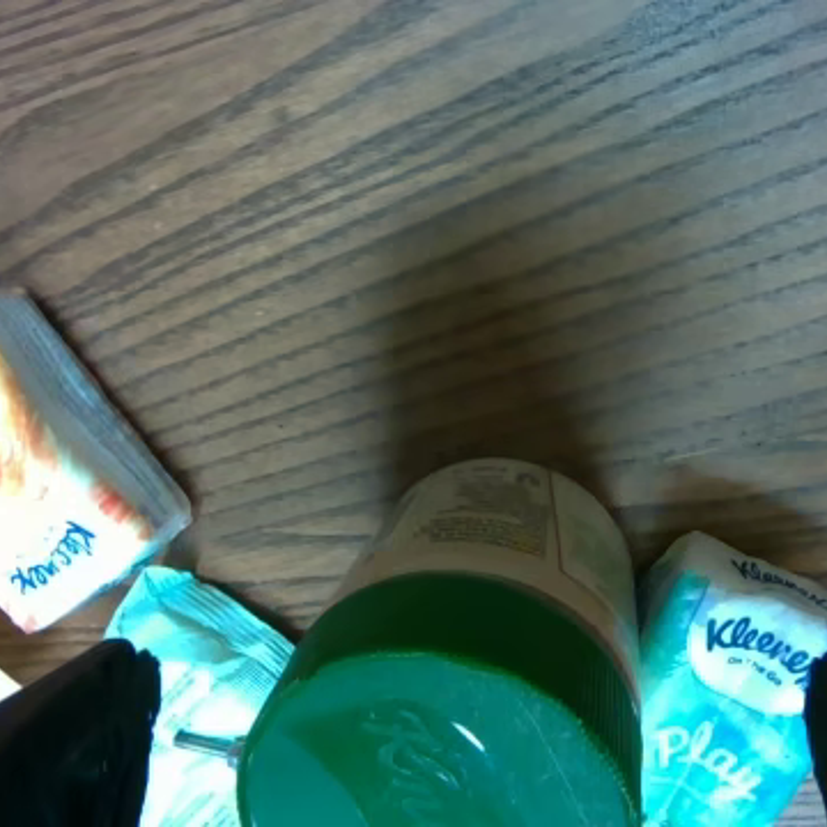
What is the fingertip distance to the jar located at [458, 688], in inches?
0.5
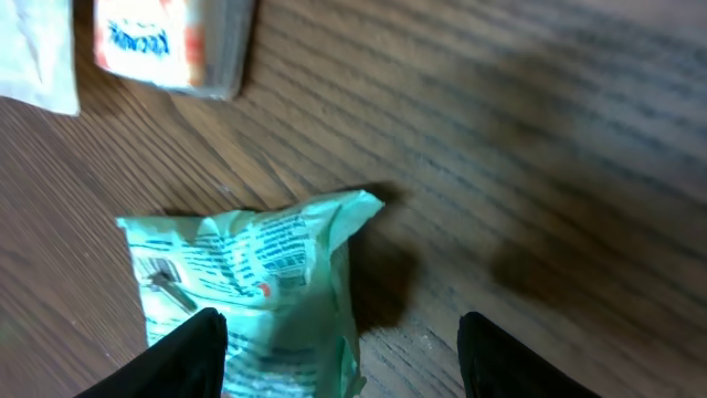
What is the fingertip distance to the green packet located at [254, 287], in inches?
1.5
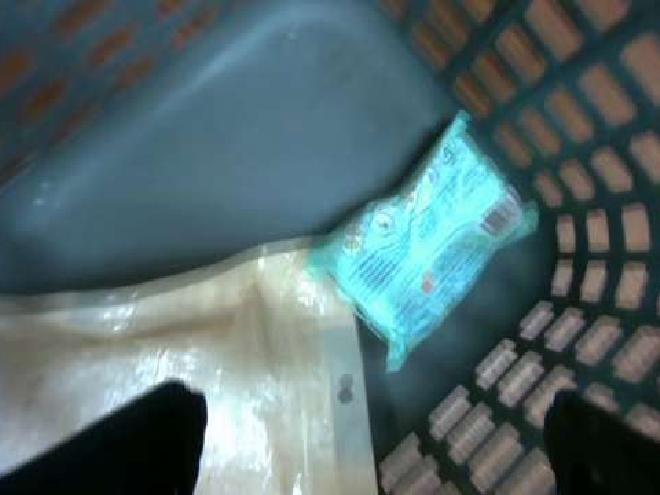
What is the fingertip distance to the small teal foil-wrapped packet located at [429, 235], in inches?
5.7
